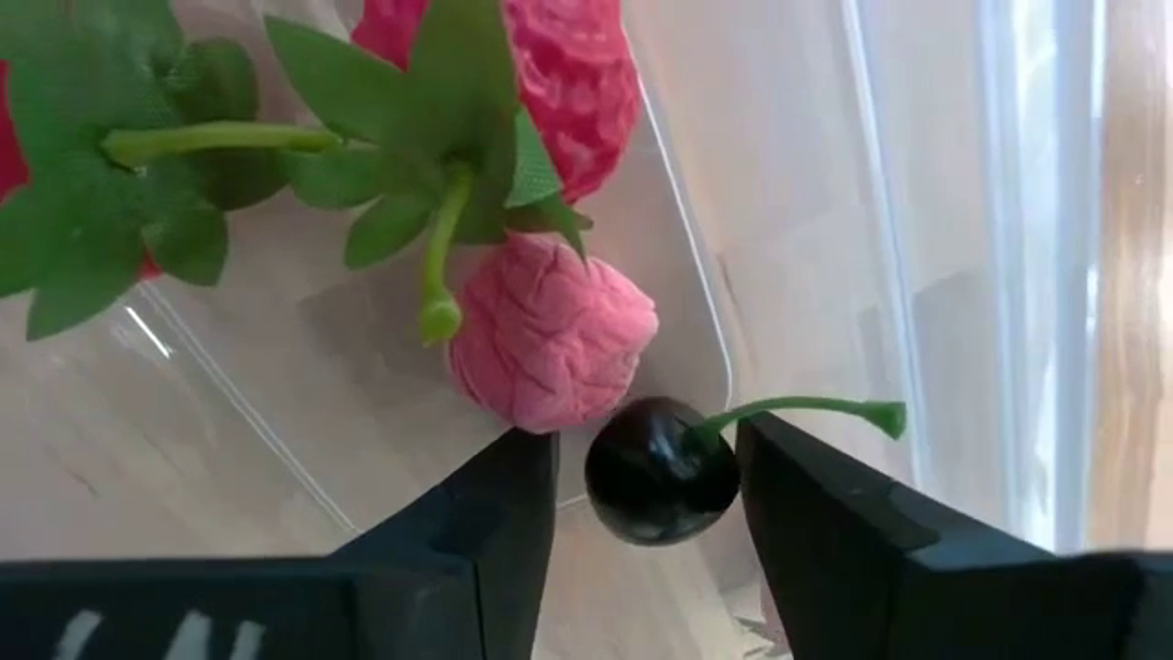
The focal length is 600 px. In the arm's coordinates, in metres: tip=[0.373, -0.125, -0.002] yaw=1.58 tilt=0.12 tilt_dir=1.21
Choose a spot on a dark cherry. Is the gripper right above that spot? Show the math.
Dark cherry: pixel (660, 475)
Going straight down, the gripper lands at: (656, 434)
Gap right in the image: about -0.001 m
Gap up in the image: about -0.001 m
Image right, in the arm's axes = (cos(yaw), sin(yaw)) = (cos(1.58), sin(1.58)) = (-0.009, 1.000)
Image up, in the arm's axes = (-sin(yaw), cos(yaw)) = (-1.000, -0.009)
Move = gap right * image right + gap up * image up = -0.001 * (-0.009, 1.000) + (-0.001) * (-1.000, -0.009) = (0.001, -0.001) m
Target = tip + move = (0.373, -0.125) + (0.001, -0.001) = (0.374, -0.126) m
Distance to move = sqrt(0.001^2 + (-0.001)^2) = 0.001 m
Lined up (within 0.02 m)? 0.001 < 0.02, so yes
